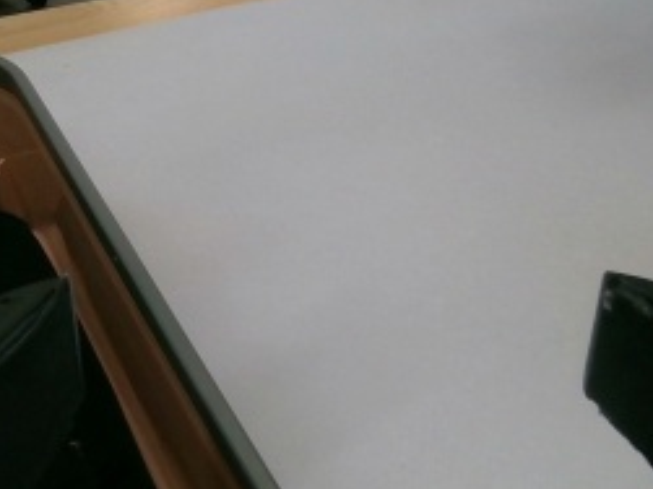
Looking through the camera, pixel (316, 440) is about 22 centimetres away.
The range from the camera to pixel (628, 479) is 22 centimetres.
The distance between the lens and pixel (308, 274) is 27 centimetres.
